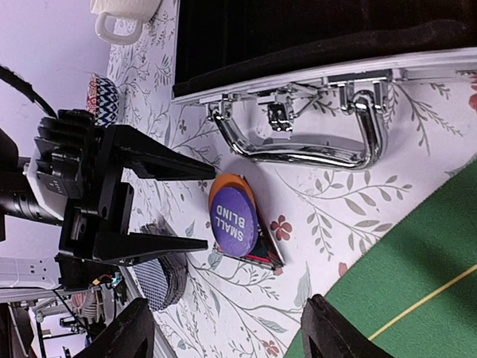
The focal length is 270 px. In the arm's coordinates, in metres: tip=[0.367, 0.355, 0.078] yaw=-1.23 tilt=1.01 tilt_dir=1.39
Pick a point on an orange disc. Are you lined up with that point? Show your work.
Orange disc: at (226, 179)
Going straight down, the gripper lands at: (329, 265)
Gap right in the image ≈ -0.072 m
Gap up in the image ≈ 0.047 m
Image right, in the arm's axes = (cos(yaw), sin(yaw)) = (cos(-1.23), sin(-1.23)) = (0.334, -0.942)
Image up, in the arm's axes = (-sin(yaw), cos(yaw)) = (0.942, 0.334)
Move = gap right × image right + gap up × image up = -0.072 × (0.334, -0.942) + 0.047 × (0.942, 0.334) = (0.020, 0.084) m
Goal = tip + move = (0.367, 0.355) + (0.020, 0.084) = (0.387, 0.439) m
Distance to move = √(0.020² + 0.084²) = 0.086 m
Lined up (within 0.02 m)? 0.086 ≥ 0.02, so no
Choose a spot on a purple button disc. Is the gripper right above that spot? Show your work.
Purple button disc: at (234, 217)
Going straight down, the gripper lands at: (329, 265)
Gap right in the image ≈ -0.060 m
Gap up in the image ≈ 0.022 m
Image right, in the arm's axes = (cos(yaw), sin(yaw)) = (cos(-1.23), sin(-1.23)) = (0.334, -0.942)
Image up, in the arm's axes = (-sin(yaw), cos(yaw)) = (0.942, 0.334)
Move = gap right × image right + gap up × image up = -0.060 × (0.334, -0.942) + 0.022 × (0.942, 0.334) = (0.001, 0.064) m
Goal = tip + move = (0.367, 0.355) + (0.001, 0.064) = (0.368, 0.419) m
Distance to move = √(0.001² + 0.064²) = 0.064 m
Lined up (within 0.02 m)? 0.064 ≥ 0.02, so no
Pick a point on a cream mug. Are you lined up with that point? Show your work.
Cream mug: at (131, 1)
Going straight down, the gripper lands at: (329, 265)
Gap right in the image ≈ -0.221 m
Gap up in the image ≈ 0.268 m
Image right, in the arm's axes = (cos(yaw), sin(yaw)) = (cos(-1.23), sin(-1.23)) = (0.334, -0.942)
Image up, in the arm's axes = (-sin(yaw), cos(yaw)) = (0.942, 0.334)
Move = gap right × image right + gap up × image up = -0.221 × (0.334, -0.942) + 0.268 × (0.942, 0.334) = (0.179, 0.298) m
Goal = tip + move = (0.367, 0.355) + (0.179, 0.298) = (0.546, 0.653) m
Distance to move = √(0.179² + 0.298²) = 0.348 m
Lined up (within 0.02 m)? 0.348 ≥ 0.02, so no
